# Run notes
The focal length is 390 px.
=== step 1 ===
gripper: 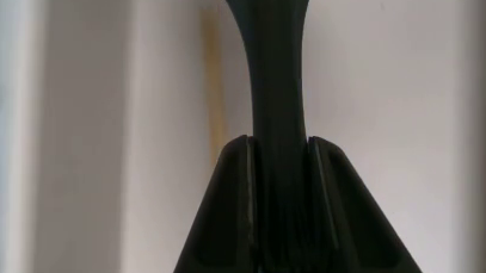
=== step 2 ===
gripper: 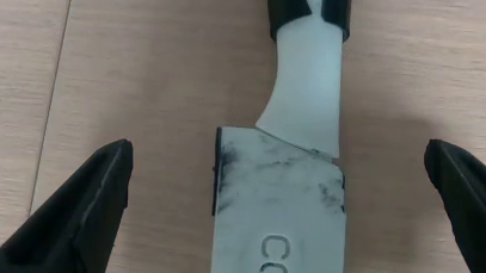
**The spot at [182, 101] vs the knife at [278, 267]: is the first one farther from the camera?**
yes

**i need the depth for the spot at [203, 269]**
The distance between the lens and the spot at [203, 269] is 5.8 inches.

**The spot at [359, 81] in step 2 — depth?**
Looking through the camera, the spot at [359, 81] in step 2 is about 6.4 inches away.

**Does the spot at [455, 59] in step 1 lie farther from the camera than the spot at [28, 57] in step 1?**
yes

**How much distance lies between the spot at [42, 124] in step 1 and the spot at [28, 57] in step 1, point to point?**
The Euclidean distance from the spot at [42, 124] in step 1 to the spot at [28, 57] in step 1 measures 1.7 inches.

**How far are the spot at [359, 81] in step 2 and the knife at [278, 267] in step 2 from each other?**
The knife at [278, 267] in step 2 lies at a distance from the spot at [359, 81] in step 2 of about 3.4 inches.

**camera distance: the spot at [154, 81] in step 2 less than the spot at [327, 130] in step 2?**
no

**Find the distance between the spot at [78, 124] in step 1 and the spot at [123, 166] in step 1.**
A straight line from the spot at [78, 124] in step 1 to the spot at [123, 166] in step 1 would be 3.2 inches long.

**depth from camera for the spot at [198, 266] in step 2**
The distance from the camera to the spot at [198, 266] in step 2 comes out to 5.8 inches.

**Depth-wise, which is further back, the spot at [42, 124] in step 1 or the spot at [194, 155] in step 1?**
Checking the spot at [42, 124] in step 1 against the spot at [194, 155] in step 1, the farther from the camera turns out to be the spot at [194, 155] in step 1.

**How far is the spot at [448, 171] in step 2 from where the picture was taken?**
The spot at [448, 171] in step 2 sits 4.5 inches from the camera.

